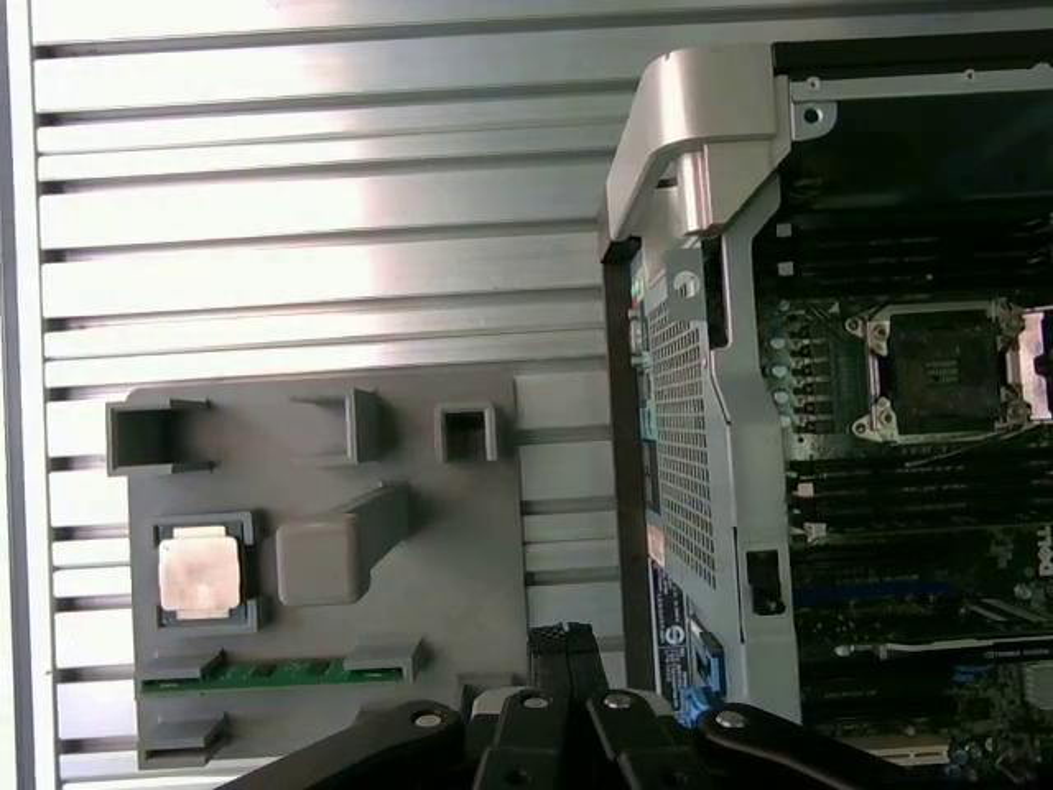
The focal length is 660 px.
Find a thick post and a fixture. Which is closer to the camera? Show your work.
Thick post: at (338, 552), depth ≈ 22.3 cm
Fixture: at (445, 558), depth ≈ 36.2 cm
Comparison: 22.3 < 36.2
Closer to the camera: thick post
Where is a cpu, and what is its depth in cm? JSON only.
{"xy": [201, 576], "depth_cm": 34.5}
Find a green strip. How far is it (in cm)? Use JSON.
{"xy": [272, 672], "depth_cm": 34.4}
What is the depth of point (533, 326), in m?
0.37
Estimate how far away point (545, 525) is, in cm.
36.8
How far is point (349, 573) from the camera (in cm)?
22.3
